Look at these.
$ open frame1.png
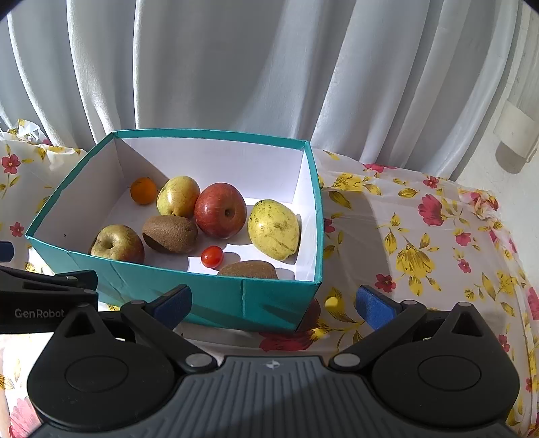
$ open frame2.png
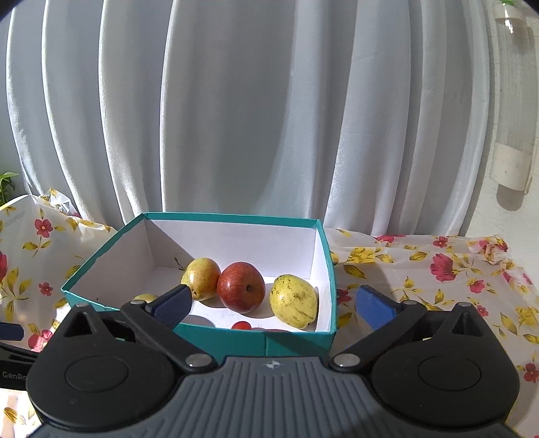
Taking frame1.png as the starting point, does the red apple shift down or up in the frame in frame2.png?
down
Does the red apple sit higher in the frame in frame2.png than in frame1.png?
no
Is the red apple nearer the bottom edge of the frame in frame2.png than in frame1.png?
yes
